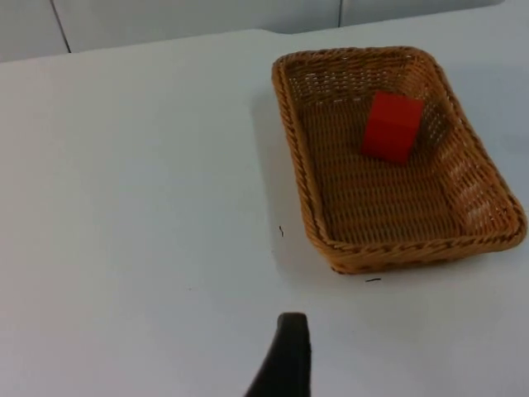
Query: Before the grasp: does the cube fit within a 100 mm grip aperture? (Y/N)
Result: Y
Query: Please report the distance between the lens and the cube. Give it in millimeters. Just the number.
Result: 506
